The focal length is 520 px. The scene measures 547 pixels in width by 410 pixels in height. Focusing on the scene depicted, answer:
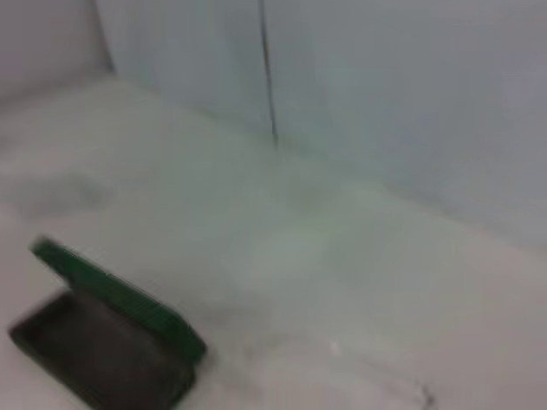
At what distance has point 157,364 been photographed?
1.326ft

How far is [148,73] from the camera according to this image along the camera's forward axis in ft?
2.816

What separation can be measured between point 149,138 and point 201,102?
0.303 ft

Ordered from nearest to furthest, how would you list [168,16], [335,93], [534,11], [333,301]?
[534,11], [333,301], [335,93], [168,16]

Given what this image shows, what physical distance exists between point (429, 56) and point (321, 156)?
0.205 meters

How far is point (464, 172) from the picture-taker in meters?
0.493

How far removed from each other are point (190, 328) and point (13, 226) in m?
0.334

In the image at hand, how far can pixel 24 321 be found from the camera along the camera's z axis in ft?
1.470

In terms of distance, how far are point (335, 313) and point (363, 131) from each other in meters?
0.205

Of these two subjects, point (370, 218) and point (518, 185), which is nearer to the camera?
point (518, 185)

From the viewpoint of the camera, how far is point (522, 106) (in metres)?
0.420

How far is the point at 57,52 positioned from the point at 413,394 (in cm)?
78.0

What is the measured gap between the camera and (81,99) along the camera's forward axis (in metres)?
0.914

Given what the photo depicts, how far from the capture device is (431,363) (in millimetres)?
397

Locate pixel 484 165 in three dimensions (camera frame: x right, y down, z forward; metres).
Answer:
(0.189, -0.036, 0.474)

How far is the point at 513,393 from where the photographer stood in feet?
1.217

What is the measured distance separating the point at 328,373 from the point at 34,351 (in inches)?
9.19

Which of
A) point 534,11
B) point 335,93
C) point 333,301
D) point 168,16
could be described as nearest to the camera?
point 534,11

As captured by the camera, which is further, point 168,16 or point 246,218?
point 168,16

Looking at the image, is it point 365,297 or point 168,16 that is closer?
point 365,297

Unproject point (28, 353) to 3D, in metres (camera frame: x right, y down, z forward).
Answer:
(-0.196, 0.118, 0.425)

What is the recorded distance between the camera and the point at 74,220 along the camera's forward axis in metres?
0.602

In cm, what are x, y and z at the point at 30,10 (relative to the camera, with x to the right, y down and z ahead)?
(-37.2, -29.8, 81.5)
